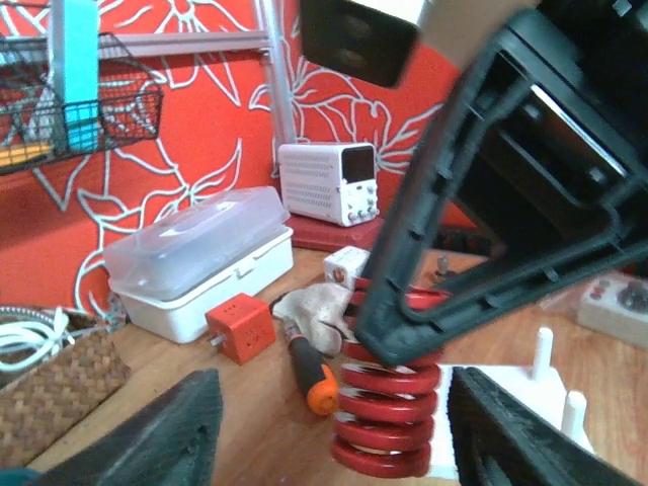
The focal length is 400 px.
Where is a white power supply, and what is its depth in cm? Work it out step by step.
Position in the image: (327, 177)
Opposite edges: (327, 144), (329, 221)
Span in the image = √((329 - 327)² + (221 - 144)²) = 77 px
True span ≈ 14.0 cm
Distance from the camera = focal length × true span / span in the image = 400 × 14.0 / 77 = 72.7 cm
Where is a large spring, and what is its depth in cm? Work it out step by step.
Position in the image: (388, 405)
Opposite edges: (339, 406), (431, 417)
Span in the image = √((431 - 339)² + (417 - 406)²) = 93 px
True span ≈ 2.4 cm
Distance from the camera = focal length × true span / span in the image = 400 × 2.4 / 93 = 10.3 cm
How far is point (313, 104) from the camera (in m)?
0.822
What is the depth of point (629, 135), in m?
0.088
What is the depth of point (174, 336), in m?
0.536
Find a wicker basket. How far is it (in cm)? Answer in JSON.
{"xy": [55, 395], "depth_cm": 39.5}
